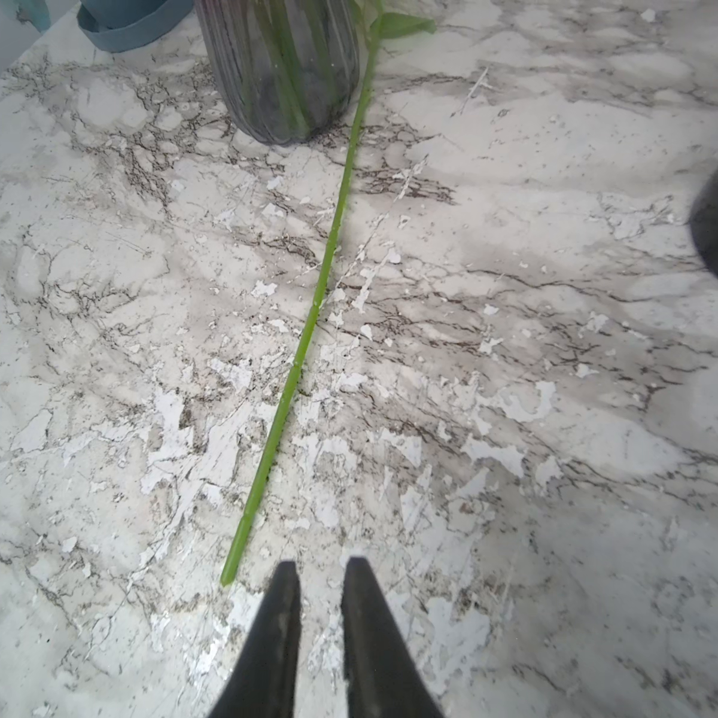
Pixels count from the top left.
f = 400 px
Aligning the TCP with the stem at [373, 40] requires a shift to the right.
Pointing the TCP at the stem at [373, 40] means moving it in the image up.
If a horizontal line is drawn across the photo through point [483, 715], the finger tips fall above it.
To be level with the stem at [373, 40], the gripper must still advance 321 millimeters.
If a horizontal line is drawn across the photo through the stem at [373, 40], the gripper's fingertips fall below it.
